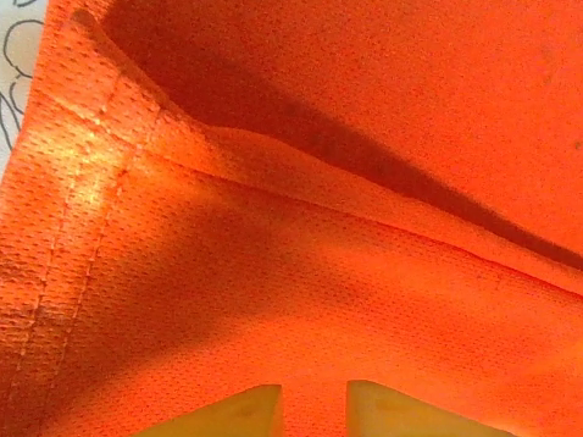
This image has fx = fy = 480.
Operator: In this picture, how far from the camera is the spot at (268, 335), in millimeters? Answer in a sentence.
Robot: The estimated depth of the spot at (268, 335) from the camera is 111 mm.
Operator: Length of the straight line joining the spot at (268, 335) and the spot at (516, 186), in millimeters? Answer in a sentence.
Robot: A straight line from the spot at (268, 335) to the spot at (516, 186) would be 84 mm long.
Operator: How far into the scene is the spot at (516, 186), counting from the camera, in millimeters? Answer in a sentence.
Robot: The camera is separated from the spot at (516, 186) by 136 mm.
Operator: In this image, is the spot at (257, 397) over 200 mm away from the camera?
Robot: nope
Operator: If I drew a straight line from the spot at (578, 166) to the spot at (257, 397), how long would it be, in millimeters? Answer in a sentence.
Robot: The distance of the spot at (578, 166) from the spot at (257, 397) is about 122 mm.
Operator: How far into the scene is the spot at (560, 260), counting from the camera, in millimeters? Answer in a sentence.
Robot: The range from the camera to the spot at (560, 260) is 152 mm.
